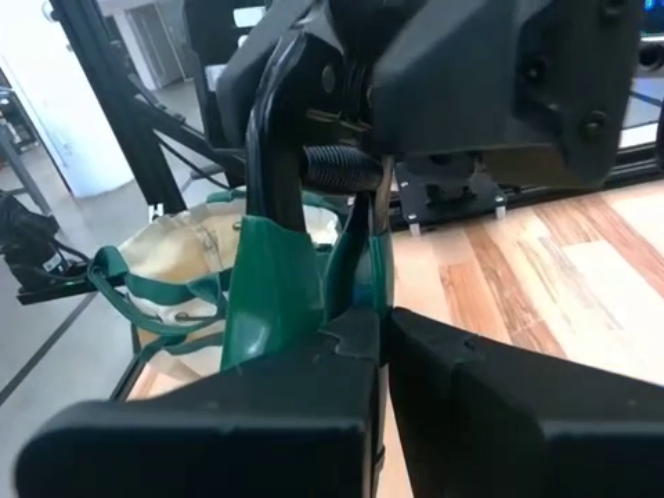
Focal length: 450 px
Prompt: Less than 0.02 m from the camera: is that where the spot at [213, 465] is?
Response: nope

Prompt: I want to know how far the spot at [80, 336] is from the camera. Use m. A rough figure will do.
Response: 2.16 m

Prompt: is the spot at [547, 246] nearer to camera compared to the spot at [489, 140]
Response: nope

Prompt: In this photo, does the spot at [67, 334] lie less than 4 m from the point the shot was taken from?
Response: yep

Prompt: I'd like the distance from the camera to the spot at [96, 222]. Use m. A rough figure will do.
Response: 3.15 m

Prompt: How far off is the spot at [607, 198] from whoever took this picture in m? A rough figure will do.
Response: 0.52 m

